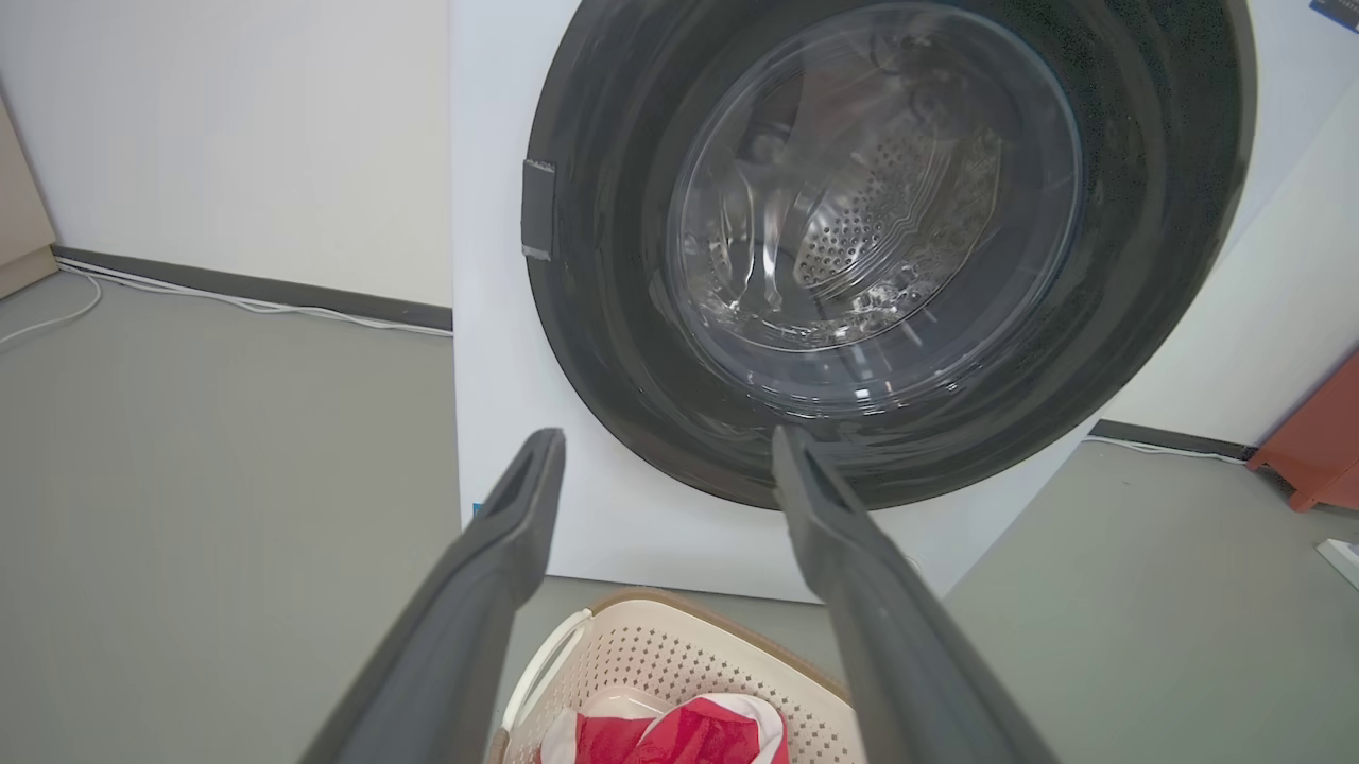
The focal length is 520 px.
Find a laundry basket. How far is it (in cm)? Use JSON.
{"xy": [643, 650], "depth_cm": 51.2}
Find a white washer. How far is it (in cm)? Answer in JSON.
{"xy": [649, 532], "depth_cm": 57.0}
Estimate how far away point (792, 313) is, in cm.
47.3
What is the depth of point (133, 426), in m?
0.708
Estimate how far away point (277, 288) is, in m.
1.009
